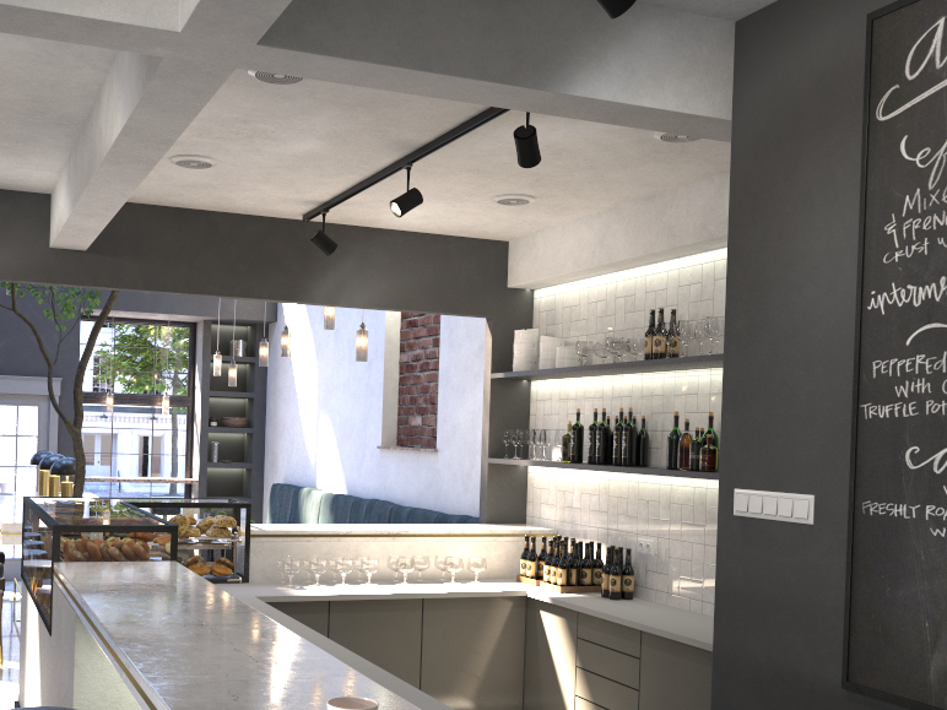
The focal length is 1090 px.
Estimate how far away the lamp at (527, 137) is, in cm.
400.5
